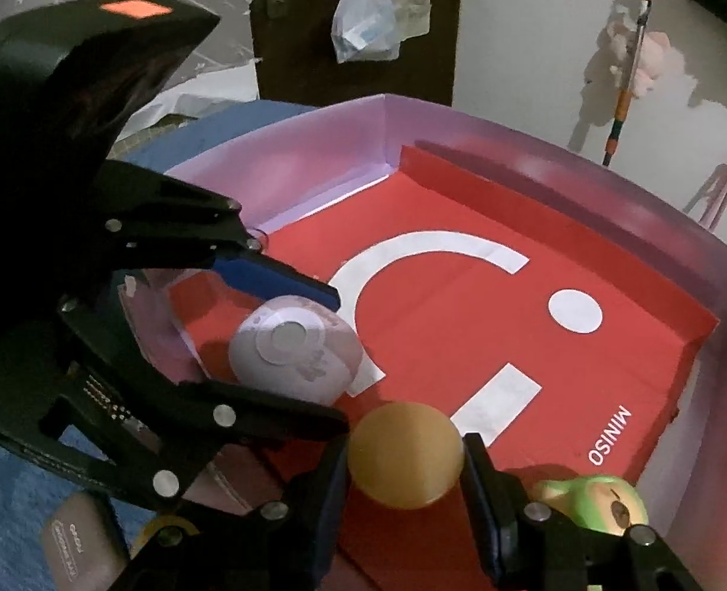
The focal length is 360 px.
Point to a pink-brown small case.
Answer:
(78, 551)

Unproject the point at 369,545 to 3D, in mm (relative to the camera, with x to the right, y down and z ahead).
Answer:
(0, 88, 106)

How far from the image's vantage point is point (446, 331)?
176mm

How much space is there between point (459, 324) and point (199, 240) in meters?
0.128

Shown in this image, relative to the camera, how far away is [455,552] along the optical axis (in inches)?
4.00

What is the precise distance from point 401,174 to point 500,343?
175 mm

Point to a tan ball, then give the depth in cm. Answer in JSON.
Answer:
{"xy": [406, 453], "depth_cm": 10.4}

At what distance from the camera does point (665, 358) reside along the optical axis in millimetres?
143

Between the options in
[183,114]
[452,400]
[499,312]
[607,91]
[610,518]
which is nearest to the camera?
[610,518]

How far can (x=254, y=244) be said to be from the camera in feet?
0.502

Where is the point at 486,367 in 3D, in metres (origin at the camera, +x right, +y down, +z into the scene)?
(0.057, 0.033, 0.159)

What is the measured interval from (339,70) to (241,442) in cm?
110.2

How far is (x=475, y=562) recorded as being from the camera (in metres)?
0.098

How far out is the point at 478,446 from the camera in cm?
10.0

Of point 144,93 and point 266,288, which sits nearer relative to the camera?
point 144,93

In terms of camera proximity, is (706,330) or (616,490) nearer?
(616,490)

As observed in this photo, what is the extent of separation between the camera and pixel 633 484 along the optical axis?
105mm

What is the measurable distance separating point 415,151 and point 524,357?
0.594ft

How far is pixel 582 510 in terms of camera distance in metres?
0.079

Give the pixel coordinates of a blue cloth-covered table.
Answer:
(19, 509)
